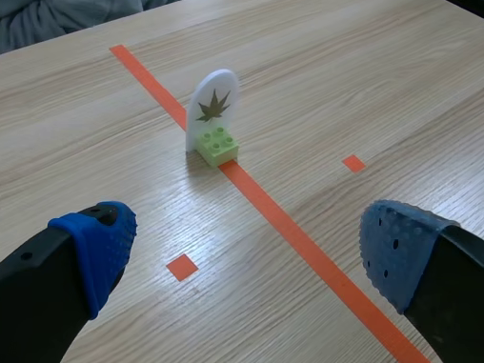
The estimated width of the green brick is 0.036 m.
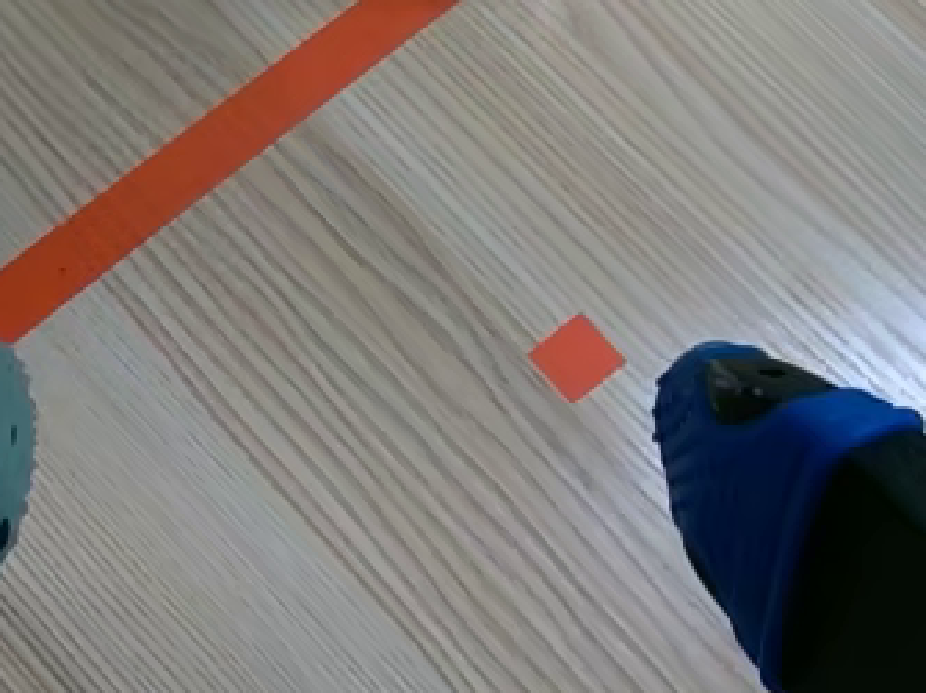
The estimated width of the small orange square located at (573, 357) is 0.019 m.
